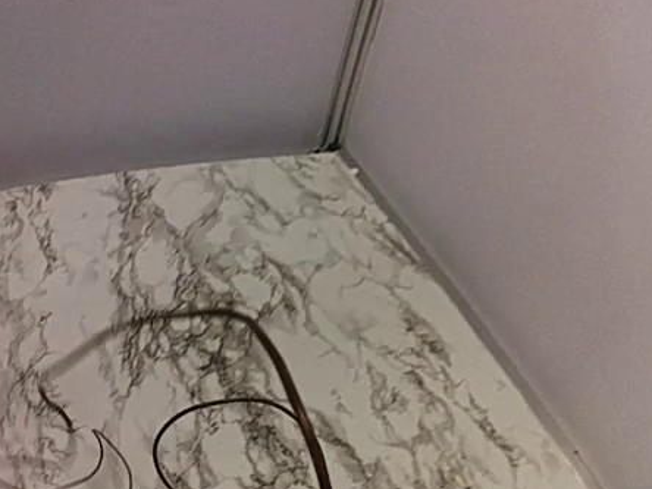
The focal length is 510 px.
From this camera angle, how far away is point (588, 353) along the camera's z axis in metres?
0.493

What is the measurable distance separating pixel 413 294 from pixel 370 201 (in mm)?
191

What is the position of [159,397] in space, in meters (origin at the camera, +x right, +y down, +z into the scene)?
(-0.160, 0.145, 0.452)

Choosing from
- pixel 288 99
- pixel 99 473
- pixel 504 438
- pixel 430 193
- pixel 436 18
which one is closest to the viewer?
pixel 99 473

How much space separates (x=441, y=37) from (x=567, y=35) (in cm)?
20.5

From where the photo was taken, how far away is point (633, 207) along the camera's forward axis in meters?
0.427

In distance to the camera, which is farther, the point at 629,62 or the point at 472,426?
the point at 472,426

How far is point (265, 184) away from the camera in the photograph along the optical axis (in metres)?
0.747

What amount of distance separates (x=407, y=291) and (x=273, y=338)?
194mm

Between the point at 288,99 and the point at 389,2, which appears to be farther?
the point at 288,99

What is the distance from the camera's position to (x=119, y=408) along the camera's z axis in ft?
1.415

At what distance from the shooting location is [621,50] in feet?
1.337

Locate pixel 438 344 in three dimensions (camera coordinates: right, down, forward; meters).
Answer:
(0.133, 0.118, 0.583)

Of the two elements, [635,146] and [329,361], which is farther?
[329,361]

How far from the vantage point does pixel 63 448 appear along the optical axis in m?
0.386

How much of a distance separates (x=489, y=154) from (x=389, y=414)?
329 mm

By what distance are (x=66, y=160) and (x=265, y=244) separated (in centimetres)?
35.5

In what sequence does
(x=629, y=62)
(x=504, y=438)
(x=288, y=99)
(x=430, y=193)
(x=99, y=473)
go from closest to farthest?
(x=99, y=473), (x=629, y=62), (x=504, y=438), (x=430, y=193), (x=288, y=99)

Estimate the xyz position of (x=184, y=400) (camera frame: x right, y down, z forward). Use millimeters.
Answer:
(-136, 148, 457)

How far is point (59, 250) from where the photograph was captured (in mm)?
559

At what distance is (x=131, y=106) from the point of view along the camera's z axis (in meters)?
0.708

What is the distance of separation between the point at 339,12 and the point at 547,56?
14.95 inches

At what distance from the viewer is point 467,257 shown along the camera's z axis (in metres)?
0.651
